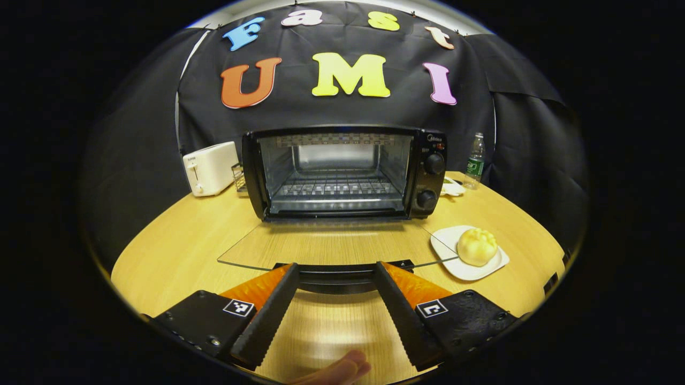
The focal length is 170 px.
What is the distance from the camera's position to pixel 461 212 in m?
0.329

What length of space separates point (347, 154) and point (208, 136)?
66.9 centimetres

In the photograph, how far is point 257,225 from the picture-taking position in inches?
12.01

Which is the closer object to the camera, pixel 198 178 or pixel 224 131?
pixel 198 178

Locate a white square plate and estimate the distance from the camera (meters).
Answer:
(465, 268), 0.178 meters

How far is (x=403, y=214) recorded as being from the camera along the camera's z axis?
0.940ft

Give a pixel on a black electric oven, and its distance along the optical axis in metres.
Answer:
(342, 174), 0.433 metres

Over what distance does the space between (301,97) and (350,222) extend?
0.589 m

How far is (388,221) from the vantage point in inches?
12.41

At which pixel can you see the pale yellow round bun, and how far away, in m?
[476,246], 0.174 m

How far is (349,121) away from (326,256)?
58.8 centimetres

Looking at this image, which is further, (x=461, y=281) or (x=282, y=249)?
(x=282, y=249)

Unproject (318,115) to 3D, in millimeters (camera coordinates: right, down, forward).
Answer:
(-86, -361, 605)

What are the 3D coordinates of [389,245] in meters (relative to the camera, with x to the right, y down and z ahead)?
(0.079, 0.090, 0.257)

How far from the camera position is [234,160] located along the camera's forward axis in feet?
1.695

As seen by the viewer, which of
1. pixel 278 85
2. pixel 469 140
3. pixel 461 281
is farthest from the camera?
pixel 469 140

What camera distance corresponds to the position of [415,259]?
22.2 cm

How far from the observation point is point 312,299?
0.168 meters

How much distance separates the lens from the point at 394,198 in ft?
0.975

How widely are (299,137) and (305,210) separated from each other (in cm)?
14.1
